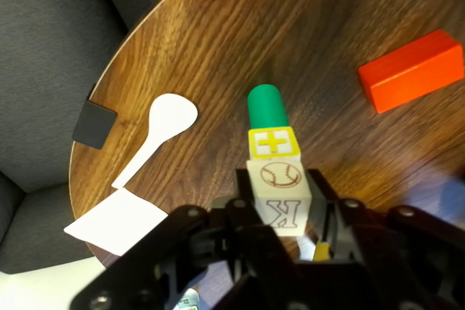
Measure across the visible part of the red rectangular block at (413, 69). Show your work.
Real size ~ 3.9 cm
Edge pixels: (403, 45), (424, 94)
Size in the image = sqrt((424 - 403)**2 + (94 - 45)**2) = 53 px
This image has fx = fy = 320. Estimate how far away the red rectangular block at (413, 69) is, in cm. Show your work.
Depth = focal length * real size / size in the image = 320 * 3.9 / 53 = 23.5 cm
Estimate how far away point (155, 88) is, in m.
0.259
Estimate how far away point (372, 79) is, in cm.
23.1
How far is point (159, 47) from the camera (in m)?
0.234
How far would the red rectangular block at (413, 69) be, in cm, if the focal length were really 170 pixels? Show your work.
Depth = focal length * real size / size in the image = 170 * 3.9 / 53 = 12.5 cm
